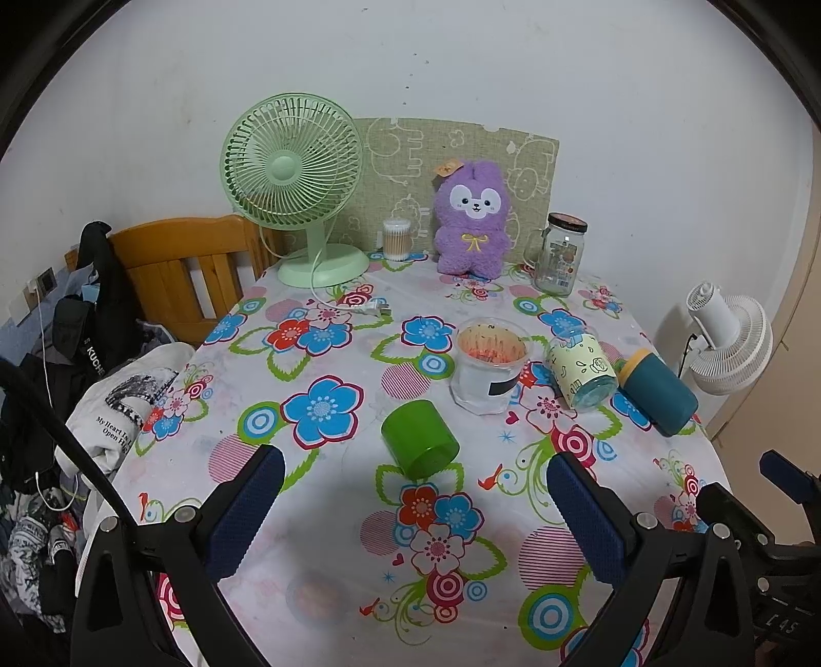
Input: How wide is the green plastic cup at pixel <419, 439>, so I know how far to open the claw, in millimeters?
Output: My estimate is 51 millimeters.
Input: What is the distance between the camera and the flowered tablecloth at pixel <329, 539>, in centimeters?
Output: The camera is 21.0 centimeters from the flowered tablecloth at pixel <329, 539>.
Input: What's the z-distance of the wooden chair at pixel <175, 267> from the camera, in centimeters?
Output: I'd estimate 63.2 centimeters.
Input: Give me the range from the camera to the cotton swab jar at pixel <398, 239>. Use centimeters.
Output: That's 58.4 centimeters.
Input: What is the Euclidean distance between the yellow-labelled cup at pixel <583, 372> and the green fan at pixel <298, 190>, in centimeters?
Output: Somewhere around 42.5 centimeters.
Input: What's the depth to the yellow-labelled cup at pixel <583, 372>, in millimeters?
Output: About 288 millimeters from the camera.
